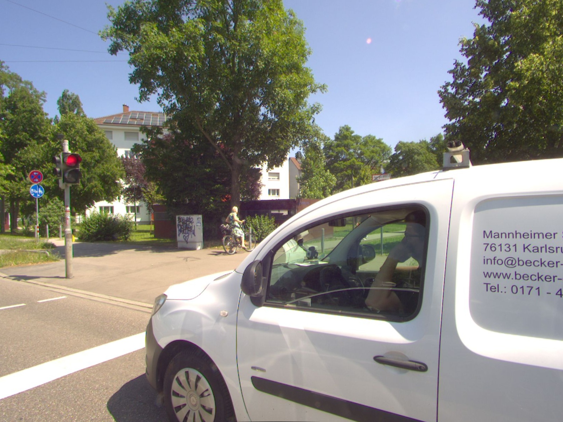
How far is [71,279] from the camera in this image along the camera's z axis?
8.40 metres

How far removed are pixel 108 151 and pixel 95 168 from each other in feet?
6.39

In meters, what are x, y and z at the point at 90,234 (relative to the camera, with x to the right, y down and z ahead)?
(-10.66, 1.23, 19.06)

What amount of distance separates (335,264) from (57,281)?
765 cm

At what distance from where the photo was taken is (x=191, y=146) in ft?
56.4

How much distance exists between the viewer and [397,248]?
179 centimetres

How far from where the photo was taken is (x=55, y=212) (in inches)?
1000

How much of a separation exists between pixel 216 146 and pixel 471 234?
49.0 ft

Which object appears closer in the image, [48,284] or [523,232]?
[523,232]

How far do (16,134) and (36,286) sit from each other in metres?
33.2

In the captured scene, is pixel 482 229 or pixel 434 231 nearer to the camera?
pixel 482 229

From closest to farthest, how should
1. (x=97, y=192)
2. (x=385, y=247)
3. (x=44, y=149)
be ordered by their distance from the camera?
(x=385, y=247), (x=97, y=192), (x=44, y=149)

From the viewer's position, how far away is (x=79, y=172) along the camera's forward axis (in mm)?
8456

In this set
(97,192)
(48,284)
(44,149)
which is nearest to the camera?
(48,284)

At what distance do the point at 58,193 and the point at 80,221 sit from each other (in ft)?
35.3

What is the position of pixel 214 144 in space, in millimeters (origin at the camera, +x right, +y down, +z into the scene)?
(-3038, -2894, 15623)

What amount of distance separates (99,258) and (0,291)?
4.41 m

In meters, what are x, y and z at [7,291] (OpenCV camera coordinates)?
(-5.79, 1.64, 7.15)

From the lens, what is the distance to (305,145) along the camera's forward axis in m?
18.8

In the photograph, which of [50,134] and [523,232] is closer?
[523,232]

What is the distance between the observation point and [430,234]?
6.09 ft

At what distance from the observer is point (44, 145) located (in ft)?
97.2

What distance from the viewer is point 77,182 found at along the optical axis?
8.55 m
